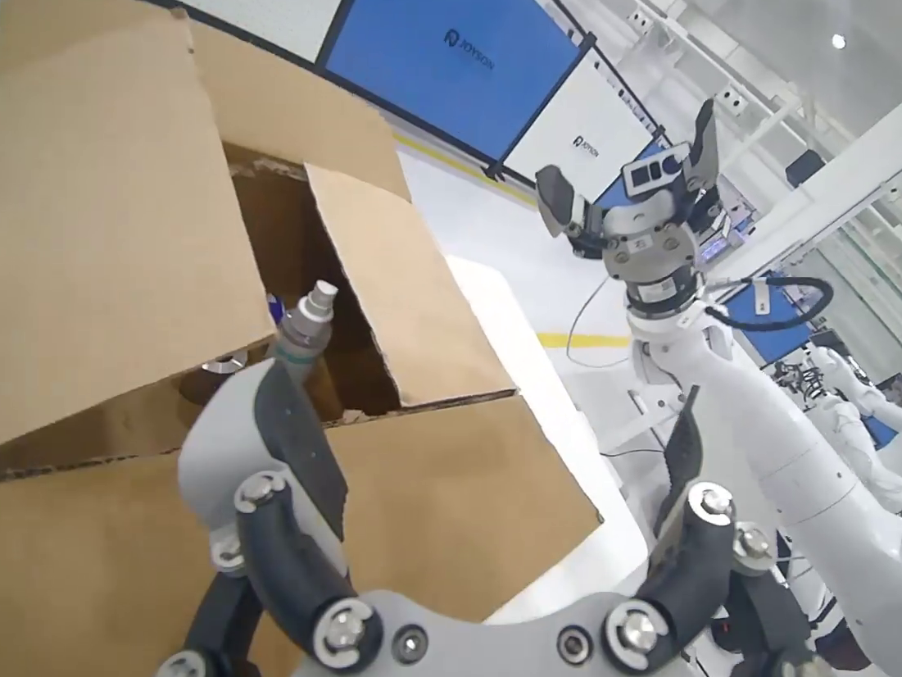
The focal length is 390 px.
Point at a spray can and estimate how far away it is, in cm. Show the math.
Location: (304, 331)
Edges: (283, 318), (327, 340)
Size in pixels = √((327 - 283)² + (340 - 318)²) = 49 px
Physical size ≈ 3.6 cm
Distance = focal length × physical size / size in pixels = 390 × 3.6 / 49 = 28.7 cm
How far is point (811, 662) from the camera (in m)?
0.063
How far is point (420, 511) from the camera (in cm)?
20.9
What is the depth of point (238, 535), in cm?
7.1
